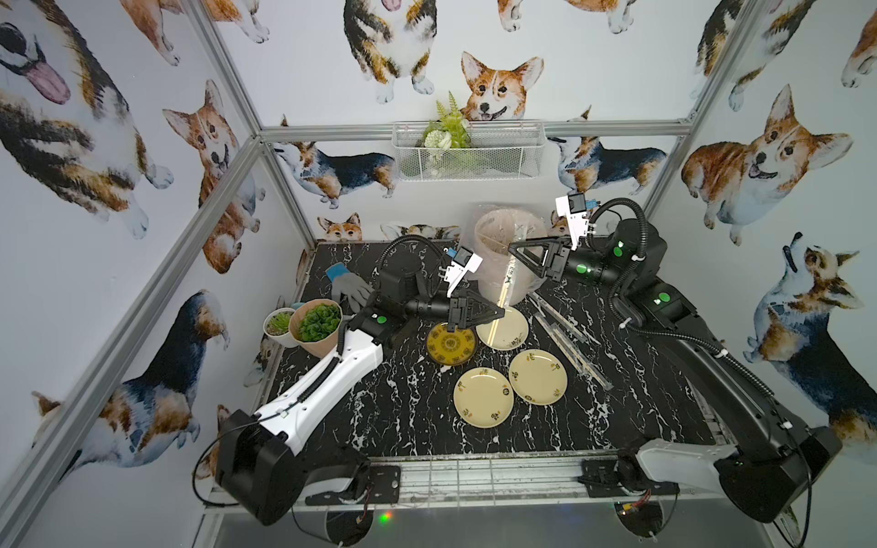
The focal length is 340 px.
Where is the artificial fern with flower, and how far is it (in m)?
(448, 144), 0.830 m
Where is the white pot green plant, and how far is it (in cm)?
(276, 321), 90.9 cm
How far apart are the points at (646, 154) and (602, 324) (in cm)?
53.6
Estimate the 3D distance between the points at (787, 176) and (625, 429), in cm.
66.1
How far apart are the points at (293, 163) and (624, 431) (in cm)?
117.6
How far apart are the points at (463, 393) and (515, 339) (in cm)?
21.7
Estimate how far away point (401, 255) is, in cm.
57.7
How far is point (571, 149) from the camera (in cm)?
102.5
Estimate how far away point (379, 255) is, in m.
1.205
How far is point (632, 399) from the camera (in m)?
0.878
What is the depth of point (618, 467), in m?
0.694
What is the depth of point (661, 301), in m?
0.494
